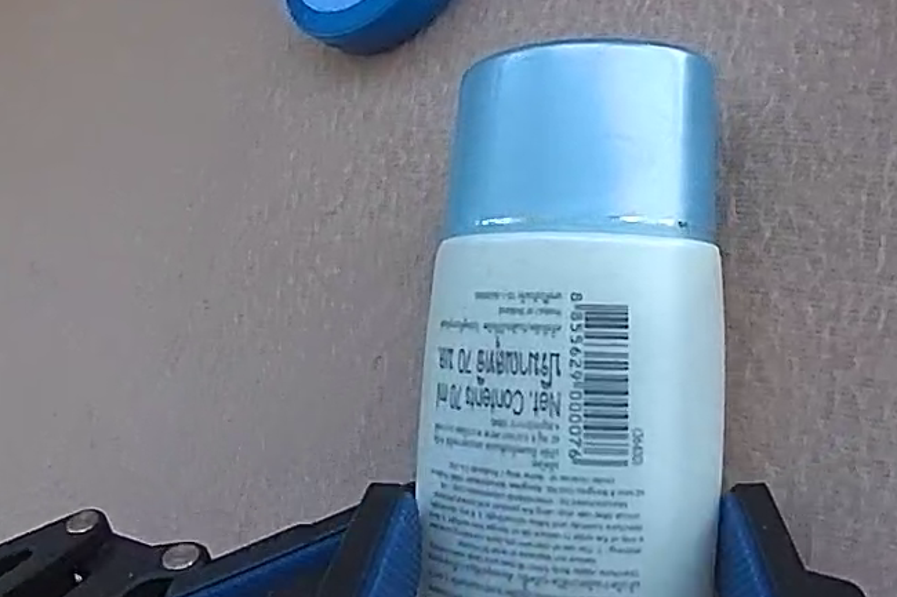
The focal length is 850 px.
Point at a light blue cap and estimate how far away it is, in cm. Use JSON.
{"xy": [585, 139], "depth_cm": 11.9}
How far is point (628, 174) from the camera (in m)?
0.118
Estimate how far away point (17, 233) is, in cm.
27.1
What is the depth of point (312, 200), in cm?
18.6
